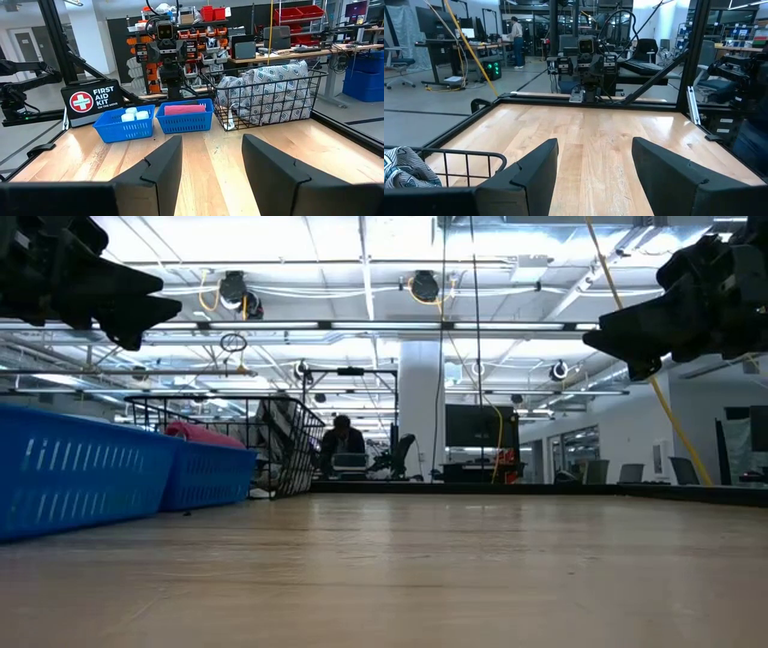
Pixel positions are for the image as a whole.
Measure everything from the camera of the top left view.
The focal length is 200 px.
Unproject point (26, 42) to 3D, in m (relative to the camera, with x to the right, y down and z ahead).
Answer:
(-3.499, -1.407, 4.059)

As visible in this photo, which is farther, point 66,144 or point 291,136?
point 66,144

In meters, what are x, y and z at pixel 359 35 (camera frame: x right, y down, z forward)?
(3.219, -1.439, 3.747)

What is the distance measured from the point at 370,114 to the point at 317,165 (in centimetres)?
241.8

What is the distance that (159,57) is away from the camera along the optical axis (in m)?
0.534

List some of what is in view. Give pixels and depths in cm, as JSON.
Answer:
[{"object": "bottles", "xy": [133, 115], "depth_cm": 51.8}, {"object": "pink tube", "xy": [183, 109], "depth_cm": 50.2}]

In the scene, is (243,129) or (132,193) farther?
(243,129)

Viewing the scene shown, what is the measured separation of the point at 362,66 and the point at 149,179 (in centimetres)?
316.9

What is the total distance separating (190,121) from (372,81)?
280.4 cm

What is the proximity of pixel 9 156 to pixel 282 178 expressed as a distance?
283.9 cm

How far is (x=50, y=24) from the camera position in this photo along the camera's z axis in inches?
24.02

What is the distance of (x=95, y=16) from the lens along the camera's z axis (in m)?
4.206

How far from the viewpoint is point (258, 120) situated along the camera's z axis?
0.493m

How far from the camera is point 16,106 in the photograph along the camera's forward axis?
70.2cm

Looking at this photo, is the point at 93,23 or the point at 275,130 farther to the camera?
the point at 93,23

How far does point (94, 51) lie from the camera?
441.3 cm

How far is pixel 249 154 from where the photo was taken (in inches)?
3.71

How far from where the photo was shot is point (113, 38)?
361.2 centimetres
